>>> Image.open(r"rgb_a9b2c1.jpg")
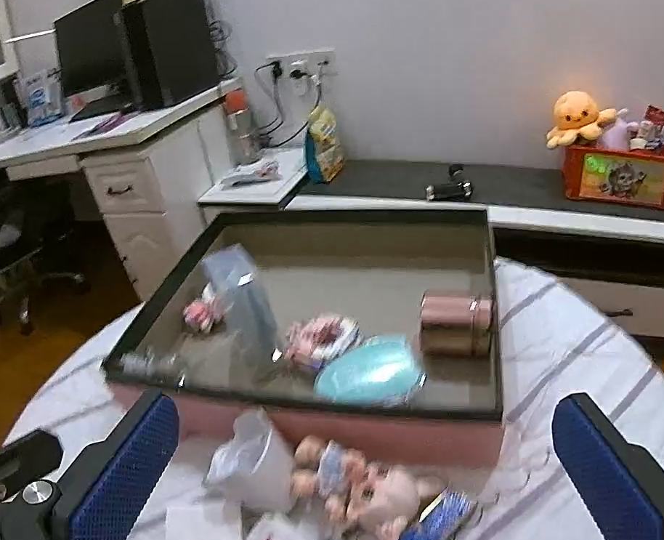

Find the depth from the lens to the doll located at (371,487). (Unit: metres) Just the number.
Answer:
0.23
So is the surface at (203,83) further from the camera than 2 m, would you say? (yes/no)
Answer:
no
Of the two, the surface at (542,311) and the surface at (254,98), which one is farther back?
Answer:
surface at (254,98)
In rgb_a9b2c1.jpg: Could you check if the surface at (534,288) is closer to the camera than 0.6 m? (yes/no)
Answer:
yes
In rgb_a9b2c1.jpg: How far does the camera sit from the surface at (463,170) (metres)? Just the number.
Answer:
1.33
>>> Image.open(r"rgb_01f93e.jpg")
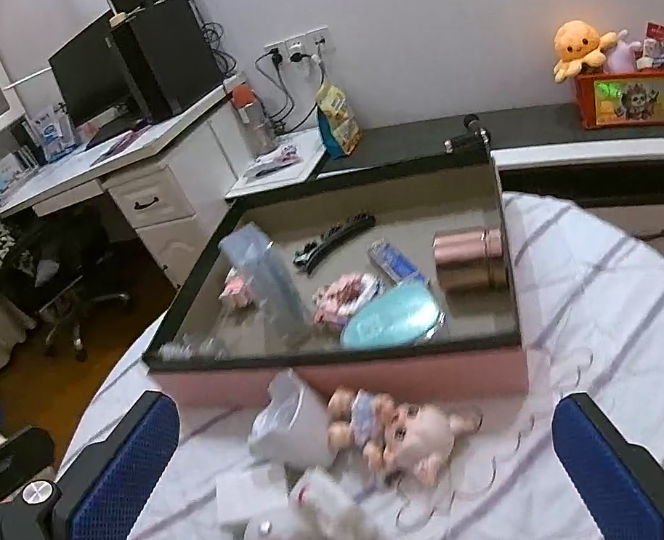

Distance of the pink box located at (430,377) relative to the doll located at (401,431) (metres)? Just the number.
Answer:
0.04
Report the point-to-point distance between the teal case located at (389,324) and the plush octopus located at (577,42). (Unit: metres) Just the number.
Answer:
1.08
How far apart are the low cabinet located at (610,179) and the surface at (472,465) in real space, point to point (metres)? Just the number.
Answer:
1.02
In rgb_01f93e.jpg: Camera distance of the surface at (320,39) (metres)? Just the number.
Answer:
1.35
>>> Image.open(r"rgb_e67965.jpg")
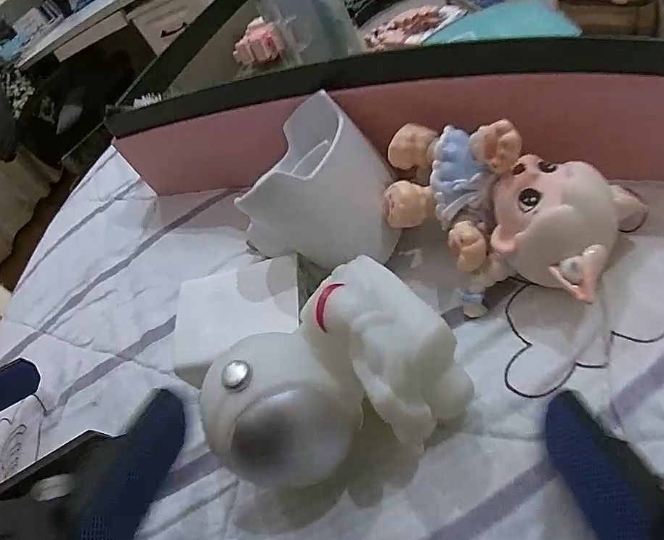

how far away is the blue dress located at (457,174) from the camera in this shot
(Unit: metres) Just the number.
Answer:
0.13
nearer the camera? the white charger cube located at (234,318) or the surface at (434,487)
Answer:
surface at (434,487)
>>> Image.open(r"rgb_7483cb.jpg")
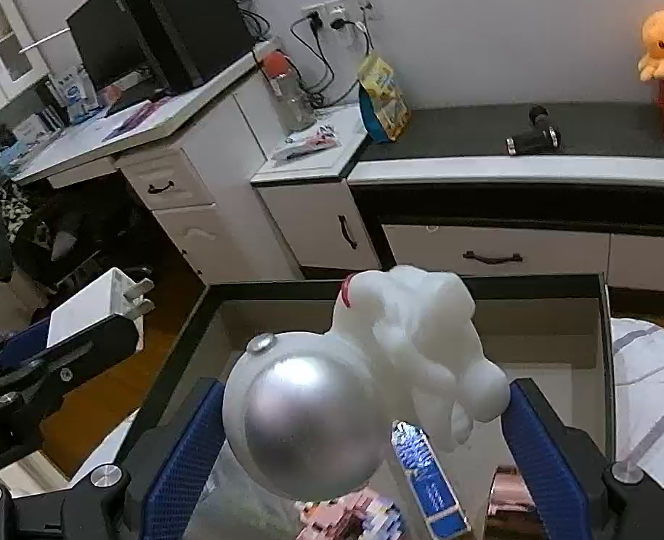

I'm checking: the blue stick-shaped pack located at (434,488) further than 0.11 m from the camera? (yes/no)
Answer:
yes
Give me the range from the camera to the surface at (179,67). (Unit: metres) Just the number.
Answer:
1.11
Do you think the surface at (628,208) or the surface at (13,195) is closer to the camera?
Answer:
surface at (628,208)
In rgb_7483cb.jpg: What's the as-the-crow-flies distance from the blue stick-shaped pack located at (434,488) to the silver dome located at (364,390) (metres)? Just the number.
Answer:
0.15
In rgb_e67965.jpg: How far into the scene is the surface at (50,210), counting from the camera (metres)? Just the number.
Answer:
2.09
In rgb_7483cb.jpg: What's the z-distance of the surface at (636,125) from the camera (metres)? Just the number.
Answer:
0.86
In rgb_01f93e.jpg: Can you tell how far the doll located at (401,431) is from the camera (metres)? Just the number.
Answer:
0.24
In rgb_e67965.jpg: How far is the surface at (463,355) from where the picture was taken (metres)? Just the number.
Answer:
0.13
